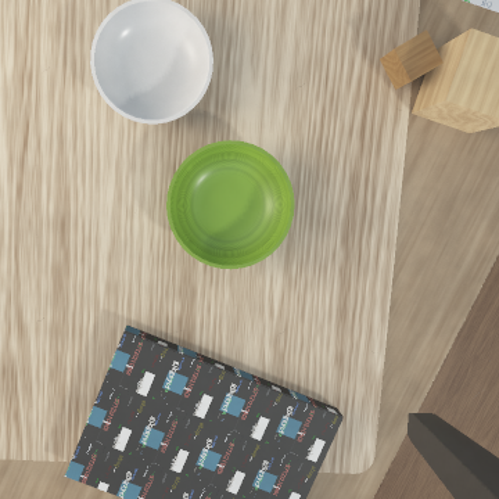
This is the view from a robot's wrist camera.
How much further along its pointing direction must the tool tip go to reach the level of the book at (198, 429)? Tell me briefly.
About 295 millimetres, forward only.
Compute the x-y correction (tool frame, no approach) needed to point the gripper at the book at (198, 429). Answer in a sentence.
The move is 1 millimetre right and 164 millimetres down.
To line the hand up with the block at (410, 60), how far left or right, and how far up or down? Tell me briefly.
Just 168 millimetres right and 144 millimetres up.
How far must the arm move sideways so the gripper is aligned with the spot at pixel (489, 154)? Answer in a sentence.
My estimate is 255 millimetres right.
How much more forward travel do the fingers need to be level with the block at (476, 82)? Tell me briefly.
277 millimetres.
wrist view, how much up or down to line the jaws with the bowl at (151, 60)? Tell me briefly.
149 millimetres up in the wrist view.
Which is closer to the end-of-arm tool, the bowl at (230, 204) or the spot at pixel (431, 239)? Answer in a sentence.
I'd say the bowl at (230, 204).
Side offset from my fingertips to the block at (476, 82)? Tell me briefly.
About 208 millimetres right, I think.
